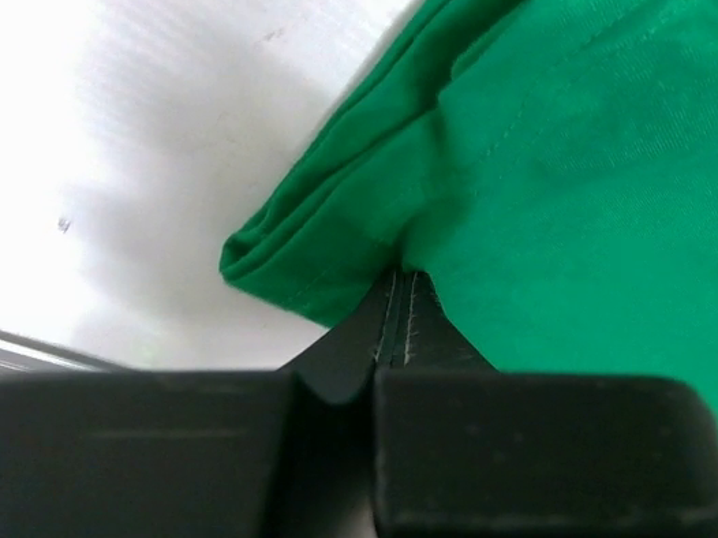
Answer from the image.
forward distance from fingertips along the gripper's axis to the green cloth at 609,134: 15 millimetres.
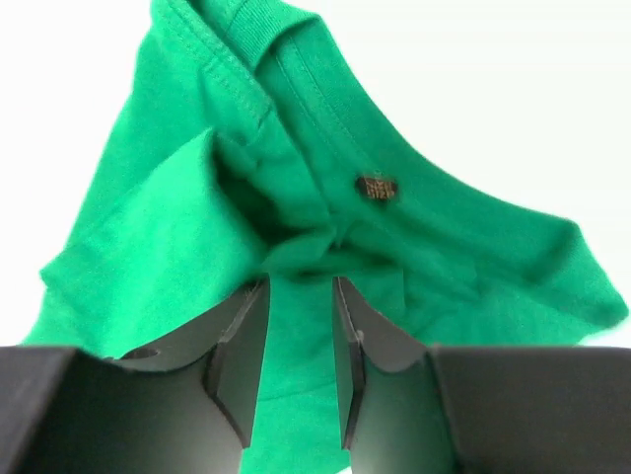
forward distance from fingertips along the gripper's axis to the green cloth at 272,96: 60 millimetres.
